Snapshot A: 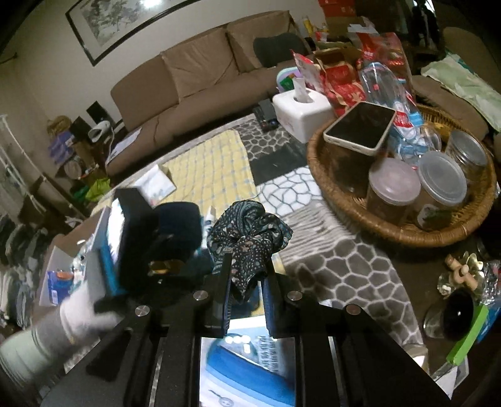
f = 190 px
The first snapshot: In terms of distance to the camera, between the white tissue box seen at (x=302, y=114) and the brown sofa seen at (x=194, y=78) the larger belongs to the brown sofa.
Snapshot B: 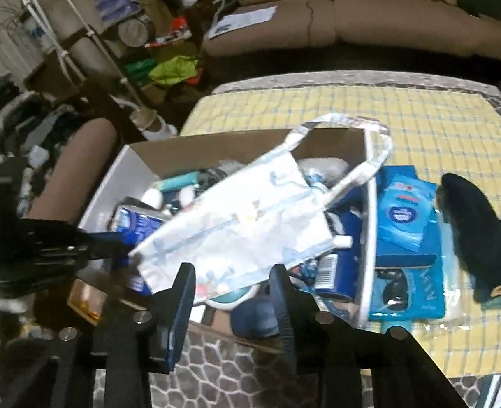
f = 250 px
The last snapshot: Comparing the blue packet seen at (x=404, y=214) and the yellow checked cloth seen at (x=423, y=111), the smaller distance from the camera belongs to the blue packet.
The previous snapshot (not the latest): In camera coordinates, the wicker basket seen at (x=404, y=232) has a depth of 16 cm.
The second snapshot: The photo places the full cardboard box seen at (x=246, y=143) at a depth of 35 cm.
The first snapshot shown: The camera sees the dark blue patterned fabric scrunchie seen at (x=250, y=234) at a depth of 13 cm.
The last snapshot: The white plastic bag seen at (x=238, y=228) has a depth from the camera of 27 cm.
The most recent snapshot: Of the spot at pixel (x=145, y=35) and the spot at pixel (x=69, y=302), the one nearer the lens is the spot at pixel (x=69, y=302).
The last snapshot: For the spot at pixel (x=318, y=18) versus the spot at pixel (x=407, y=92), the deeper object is the spot at pixel (x=318, y=18).
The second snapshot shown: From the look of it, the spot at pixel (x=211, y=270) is 27 cm from the camera.
